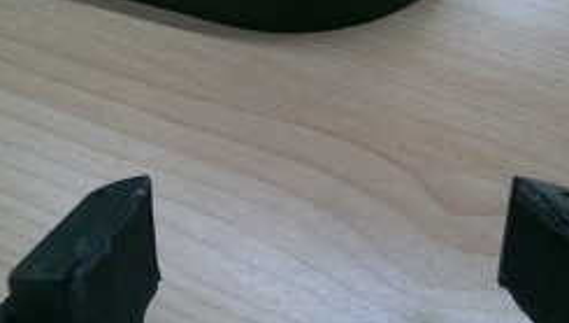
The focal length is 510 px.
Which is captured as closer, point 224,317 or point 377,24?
point 224,317

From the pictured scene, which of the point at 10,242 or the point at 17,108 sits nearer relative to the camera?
the point at 10,242

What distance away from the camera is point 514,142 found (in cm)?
16.1

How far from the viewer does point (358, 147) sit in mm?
164

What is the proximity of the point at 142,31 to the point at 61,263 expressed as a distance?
14.7 cm

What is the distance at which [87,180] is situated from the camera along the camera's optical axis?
0.163m

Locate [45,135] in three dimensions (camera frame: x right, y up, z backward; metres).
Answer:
(-0.082, 0.009, -0.173)

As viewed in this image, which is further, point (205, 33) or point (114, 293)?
point (205, 33)

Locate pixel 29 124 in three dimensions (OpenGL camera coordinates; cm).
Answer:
(-8.9, 1.3, -17.6)

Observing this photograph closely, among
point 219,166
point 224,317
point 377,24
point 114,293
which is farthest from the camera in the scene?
point 377,24

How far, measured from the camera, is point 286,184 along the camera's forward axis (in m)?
0.158

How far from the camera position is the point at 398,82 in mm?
176

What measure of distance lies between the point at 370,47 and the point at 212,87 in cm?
5.9

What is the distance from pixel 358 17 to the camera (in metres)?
0.187

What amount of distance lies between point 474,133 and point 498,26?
5.0 centimetres

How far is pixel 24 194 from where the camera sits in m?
0.162

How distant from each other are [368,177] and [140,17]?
0.365 feet

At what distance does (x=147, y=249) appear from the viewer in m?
0.091

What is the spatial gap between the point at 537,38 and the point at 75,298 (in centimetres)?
17.9

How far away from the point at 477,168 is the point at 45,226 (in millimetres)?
135

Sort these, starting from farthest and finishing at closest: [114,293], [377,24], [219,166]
1. [377,24]
2. [219,166]
3. [114,293]

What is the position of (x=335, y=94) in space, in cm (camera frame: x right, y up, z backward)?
(1.8, 2.3, -17.5)

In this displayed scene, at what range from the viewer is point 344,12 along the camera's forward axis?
7.26 inches
